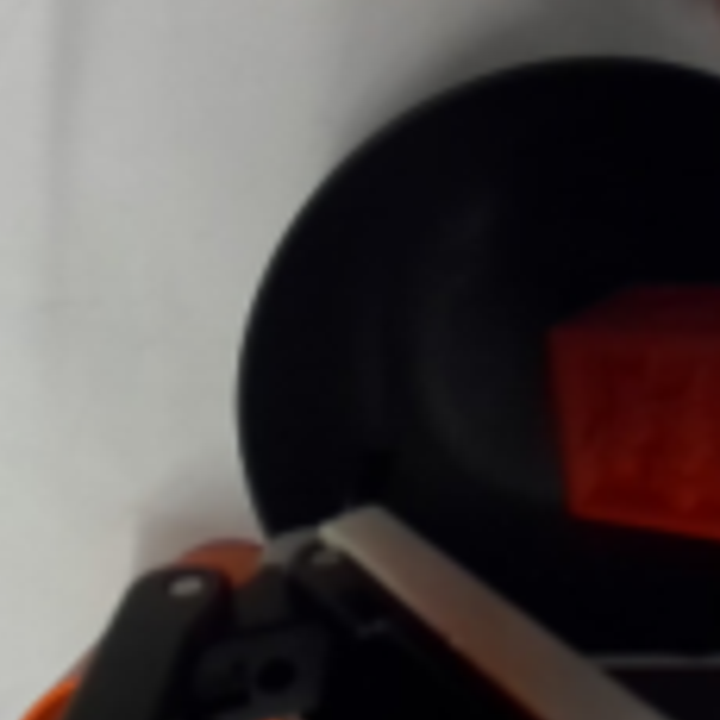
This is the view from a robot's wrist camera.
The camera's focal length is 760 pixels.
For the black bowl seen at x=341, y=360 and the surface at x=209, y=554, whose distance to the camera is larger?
The surface at x=209, y=554.

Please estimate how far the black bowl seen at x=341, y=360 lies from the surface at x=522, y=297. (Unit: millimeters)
It's about 60 mm.

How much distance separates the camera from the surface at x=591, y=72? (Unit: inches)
Approximately 6.5 in.

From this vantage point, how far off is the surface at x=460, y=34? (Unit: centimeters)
It's about 22.1 cm away.

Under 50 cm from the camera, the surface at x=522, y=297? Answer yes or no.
yes

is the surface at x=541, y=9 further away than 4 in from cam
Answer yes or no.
yes

